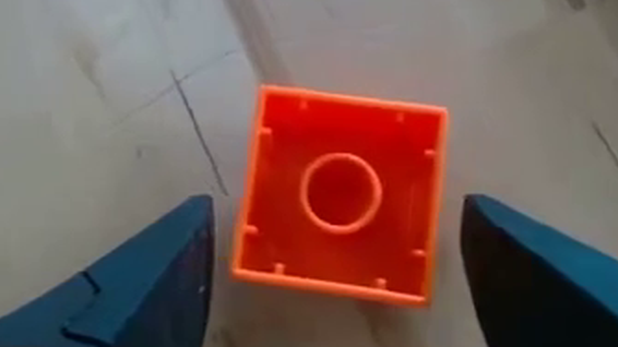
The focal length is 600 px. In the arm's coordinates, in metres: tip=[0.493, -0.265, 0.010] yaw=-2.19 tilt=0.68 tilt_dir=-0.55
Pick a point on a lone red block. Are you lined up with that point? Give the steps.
Lone red block: at (342, 194)
Where the gripper would land if lowered straight down: (348, 221)
Gap right in the image: about -0.001 m
Gap up in the image: about 0.003 m
Image right, in the arm's axes = (cos(yaw), sin(yaw)) = (cos(-2.19), sin(-2.19)) = (-0.580, -0.814)
Image up, in the arm's axes = (-sin(yaw), cos(yaw)) = (0.814, -0.580)
Move = gap right * image right + gap up * image up = -0.001 * (-0.580, -0.814) + 0.003 * (0.814, -0.580) = (0.003, -0.001) m
Goal = tip + move = (0.493, -0.265) + (0.003, -0.001) = (0.496, -0.266) m
Length of the move = sqrt(0.003^2 + (-0.001)^2) = 0.003 m
Lined up (within 0.02 m)? 0.003 < 0.02, so yes
